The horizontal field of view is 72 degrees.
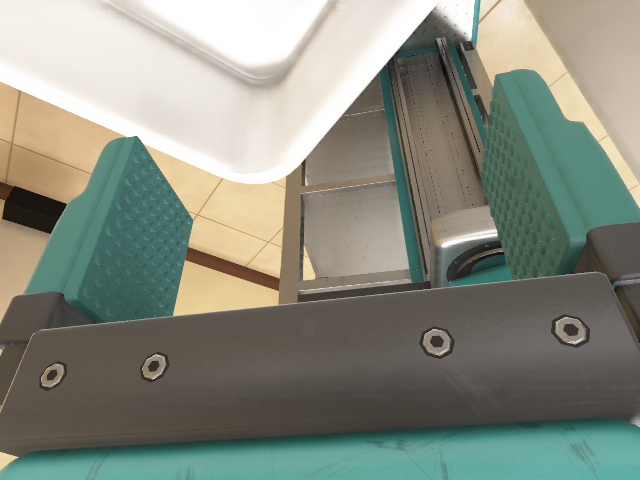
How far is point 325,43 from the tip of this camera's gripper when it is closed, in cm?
36.4

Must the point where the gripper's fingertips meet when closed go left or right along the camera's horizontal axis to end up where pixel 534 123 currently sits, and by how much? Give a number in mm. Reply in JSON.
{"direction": "right", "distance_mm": 46}

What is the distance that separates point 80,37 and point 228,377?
1.551 feet

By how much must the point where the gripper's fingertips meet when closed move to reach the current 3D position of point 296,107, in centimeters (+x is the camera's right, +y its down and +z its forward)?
(-2.4, -11.4, 32.6)

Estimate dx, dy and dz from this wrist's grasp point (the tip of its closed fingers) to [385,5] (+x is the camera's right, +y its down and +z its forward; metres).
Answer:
(0.053, -0.164, 0.221)

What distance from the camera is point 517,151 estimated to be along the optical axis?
0.316ft

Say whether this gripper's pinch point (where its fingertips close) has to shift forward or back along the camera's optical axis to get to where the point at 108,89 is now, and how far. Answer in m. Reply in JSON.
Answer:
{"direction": "forward", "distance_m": 0.281}

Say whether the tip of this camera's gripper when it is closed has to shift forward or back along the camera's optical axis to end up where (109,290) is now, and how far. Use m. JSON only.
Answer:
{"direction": "back", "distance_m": 0.029}

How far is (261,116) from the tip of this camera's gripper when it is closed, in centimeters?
40.5

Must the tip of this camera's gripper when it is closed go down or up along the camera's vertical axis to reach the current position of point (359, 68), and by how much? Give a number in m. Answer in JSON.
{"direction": "up", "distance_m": 0.118}

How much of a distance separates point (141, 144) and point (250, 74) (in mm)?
456

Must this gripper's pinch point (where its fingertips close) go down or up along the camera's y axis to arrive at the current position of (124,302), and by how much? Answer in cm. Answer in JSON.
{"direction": "down", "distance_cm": 3.9}

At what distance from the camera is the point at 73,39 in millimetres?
417

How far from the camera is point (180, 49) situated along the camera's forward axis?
503 mm

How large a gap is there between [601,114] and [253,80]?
770 mm

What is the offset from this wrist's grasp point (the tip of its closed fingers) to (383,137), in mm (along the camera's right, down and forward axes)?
(175, -258, 1074)

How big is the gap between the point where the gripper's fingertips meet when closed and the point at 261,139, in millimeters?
371

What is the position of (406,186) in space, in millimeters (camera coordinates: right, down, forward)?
(187, -116, 948)

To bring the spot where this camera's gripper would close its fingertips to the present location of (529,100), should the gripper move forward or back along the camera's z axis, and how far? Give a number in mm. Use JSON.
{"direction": "back", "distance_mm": 31}

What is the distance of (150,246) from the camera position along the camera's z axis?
12.1 centimetres
